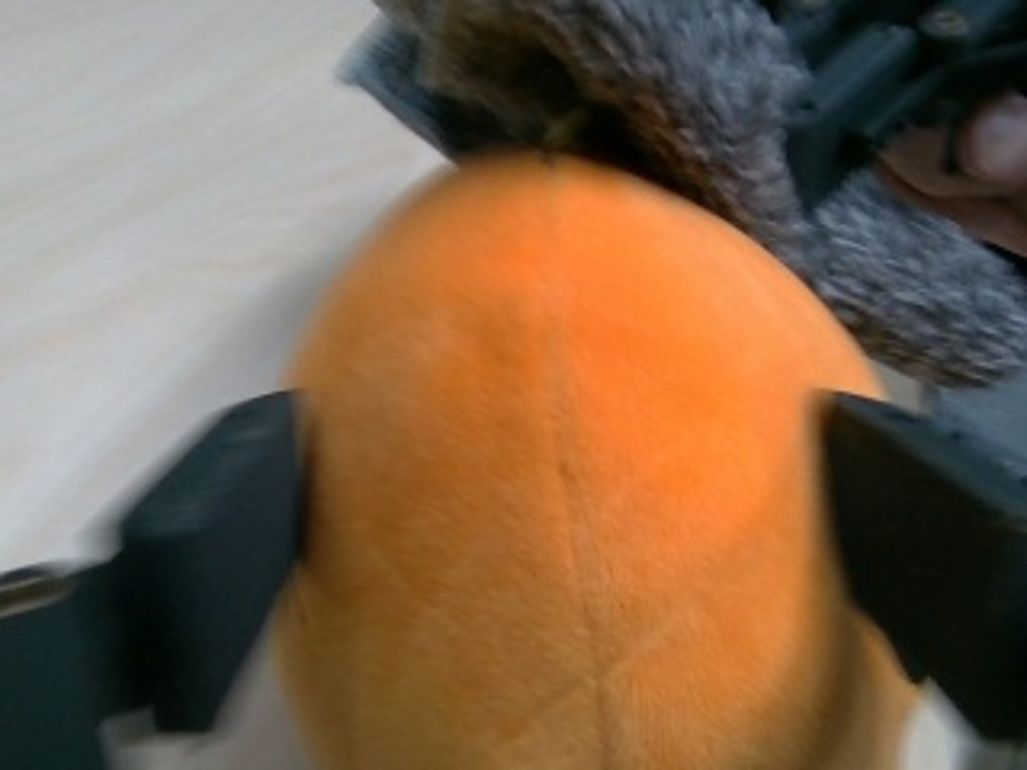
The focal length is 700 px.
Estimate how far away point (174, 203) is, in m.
0.243
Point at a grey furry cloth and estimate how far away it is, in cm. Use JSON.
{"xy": [656, 81], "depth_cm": 9.9}
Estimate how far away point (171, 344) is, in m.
0.200
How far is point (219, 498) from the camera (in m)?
0.063
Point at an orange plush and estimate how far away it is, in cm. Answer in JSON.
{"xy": [566, 604], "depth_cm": 6.9}
